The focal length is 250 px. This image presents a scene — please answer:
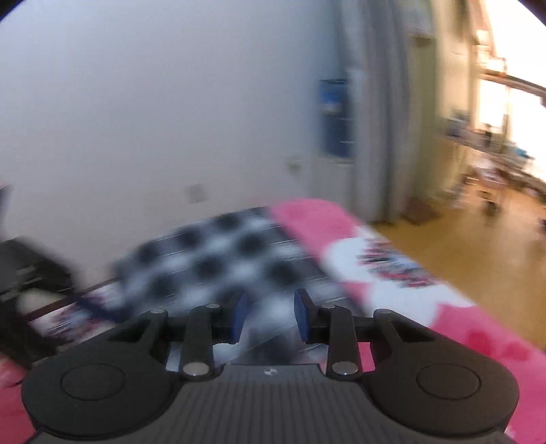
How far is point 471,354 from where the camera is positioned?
0.168 ft

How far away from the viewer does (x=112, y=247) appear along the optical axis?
942 millimetres

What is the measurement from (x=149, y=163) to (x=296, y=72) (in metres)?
0.73

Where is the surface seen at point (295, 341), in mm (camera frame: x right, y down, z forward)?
(18, 80, 182)

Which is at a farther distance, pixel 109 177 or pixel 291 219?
pixel 109 177

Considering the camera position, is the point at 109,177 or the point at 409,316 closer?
the point at 409,316

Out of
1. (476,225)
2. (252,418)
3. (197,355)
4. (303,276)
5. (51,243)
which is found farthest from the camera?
(476,225)

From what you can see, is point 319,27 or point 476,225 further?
point 476,225

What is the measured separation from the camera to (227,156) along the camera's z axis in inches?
40.53

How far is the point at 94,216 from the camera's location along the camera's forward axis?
0.84 meters

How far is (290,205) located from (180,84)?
28.02 inches

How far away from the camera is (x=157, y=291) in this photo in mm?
220

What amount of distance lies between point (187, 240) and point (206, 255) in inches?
1.54

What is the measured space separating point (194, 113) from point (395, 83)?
0.83 m

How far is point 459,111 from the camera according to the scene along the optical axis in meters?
1.13

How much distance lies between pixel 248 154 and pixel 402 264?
2.942 ft

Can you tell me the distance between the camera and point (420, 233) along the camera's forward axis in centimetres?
113.4

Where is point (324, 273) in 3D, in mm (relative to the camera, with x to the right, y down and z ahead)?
(53, 38, 250)

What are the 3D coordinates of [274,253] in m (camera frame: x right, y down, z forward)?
(0.003, 0.018, 0.251)

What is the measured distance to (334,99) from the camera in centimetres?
96.4

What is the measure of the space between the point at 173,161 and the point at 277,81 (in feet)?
1.82

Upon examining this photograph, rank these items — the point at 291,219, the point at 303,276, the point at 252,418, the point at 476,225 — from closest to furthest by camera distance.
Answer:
the point at 252,418 → the point at 303,276 → the point at 291,219 → the point at 476,225

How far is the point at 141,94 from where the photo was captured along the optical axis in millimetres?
731
